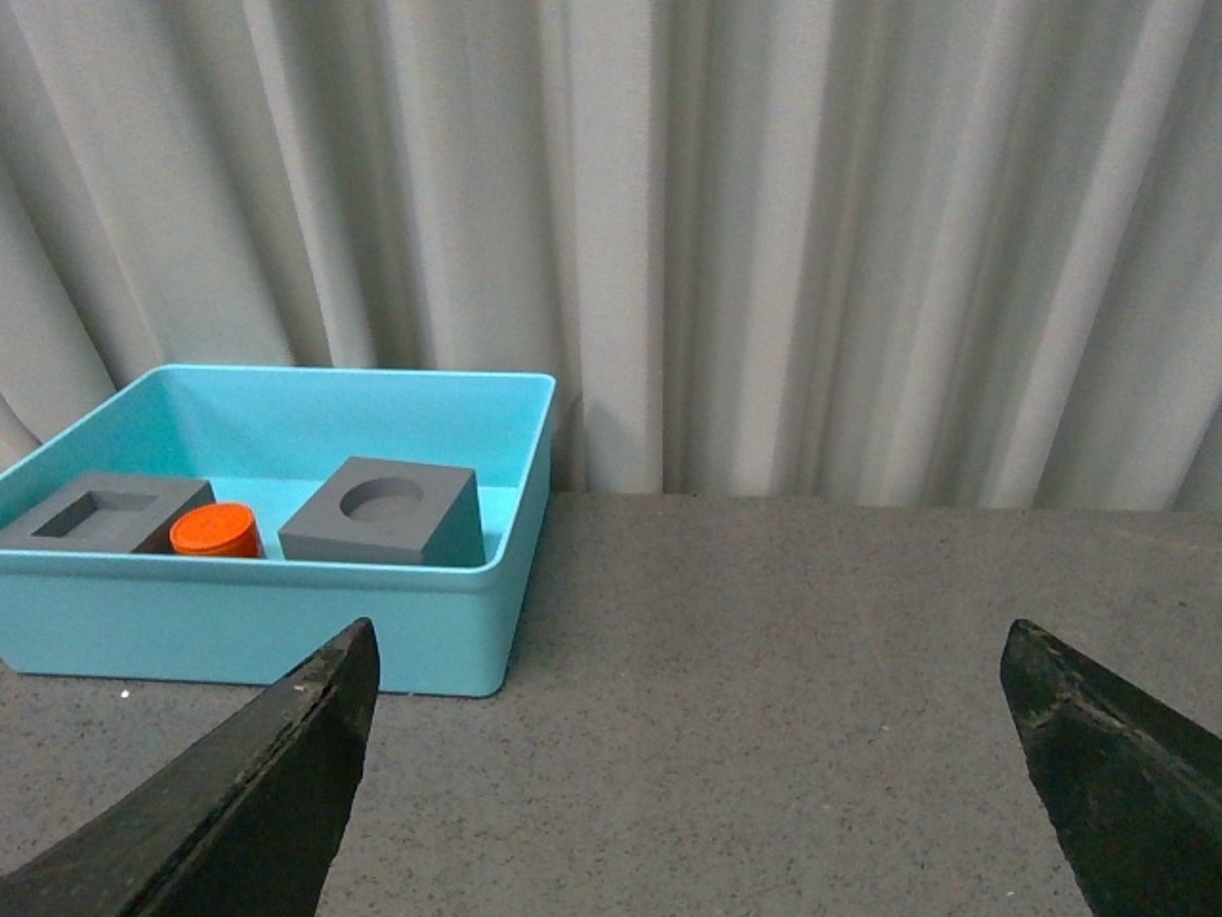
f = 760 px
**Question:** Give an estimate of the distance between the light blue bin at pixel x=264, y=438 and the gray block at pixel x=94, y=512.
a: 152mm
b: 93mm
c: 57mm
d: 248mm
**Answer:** a

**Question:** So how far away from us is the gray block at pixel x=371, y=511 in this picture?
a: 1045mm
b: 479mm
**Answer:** b

